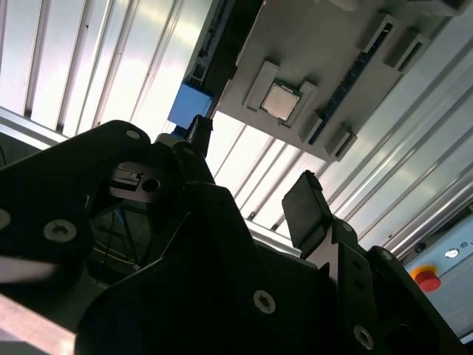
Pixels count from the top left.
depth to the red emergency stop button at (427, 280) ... 39.6 centimeters
